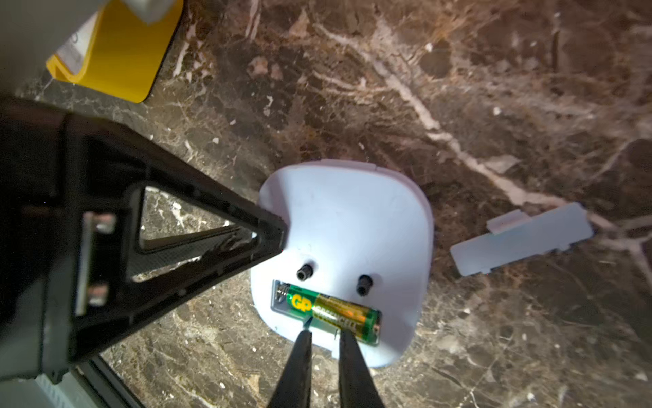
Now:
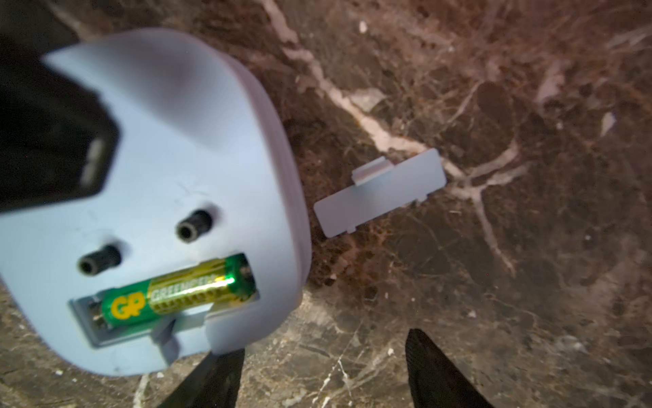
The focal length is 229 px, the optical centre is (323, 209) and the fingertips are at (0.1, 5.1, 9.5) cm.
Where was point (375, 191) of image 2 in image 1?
[511, 239]
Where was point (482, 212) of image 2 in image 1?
[645, 265]
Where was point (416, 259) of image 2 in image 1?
[559, 305]
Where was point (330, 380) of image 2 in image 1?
out of view
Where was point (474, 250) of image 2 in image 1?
[637, 304]
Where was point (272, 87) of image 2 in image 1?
[417, 161]
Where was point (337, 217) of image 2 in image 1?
[472, 260]
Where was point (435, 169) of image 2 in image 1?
[579, 221]
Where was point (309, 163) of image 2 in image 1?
[446, 214]
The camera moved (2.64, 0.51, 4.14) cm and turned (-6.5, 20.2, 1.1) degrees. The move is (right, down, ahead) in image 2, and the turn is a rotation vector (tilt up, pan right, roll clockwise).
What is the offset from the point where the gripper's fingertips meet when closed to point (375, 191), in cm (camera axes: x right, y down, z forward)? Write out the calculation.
Same point in image 1: (511, 239)
Lens distortion: small
With the camera's turn undone = (511, 239) rotated by (6.5, -20.2, -1.1) degrees = (402, 207)
Parallax in x = 402 - 375 = 27 px
Pixels from centre = 402 - 323 = 79 px
Depth = (focal length × move right - pixels from centre × move ahead) / parallax = (229 × 2.64 - 79 × 4.14) / 27 = (604.56 - 327.06) / 27 = 277.5 / 27 = 10.3 cm
Right of the camera = (x - centre x) × depth / focal length = (375 - 323) × 10.3 / 229 = 2.3 cm
Down from the camera = (y - centre y) × depth / focal length = (191 - 209) × 10.3 / 229 = -0.8 cm
Offset = (right, down, depth) - fingertips = (2.3, -0.8, 10.3) - (0.1, 5.1, 9.5) = (2.2, -5.9, 0.8) cm
Between the fingers? no
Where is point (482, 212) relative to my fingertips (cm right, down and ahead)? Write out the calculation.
Same point in image 1: (645, 265)
Lens distortion: small, but non-square pixels can throw off triangulation
Depth ≈ 10.4 cm
Right of the camera = (x - centre x) × depth / focal length = (482 - 323) × 10.4 / 229 = 7.2 cm
Down from the camera = (y - centre y) × depth / focal length = (212 - 209) × 10.4 / 229 = 0.1 cm
Offset = (right, down, depth) - fingertips = (7.2, 0.1, 10.4) - (0.1, 5.1, 9.5) = (7.1, -5.0, 0.9) cm
Between the fingers? no
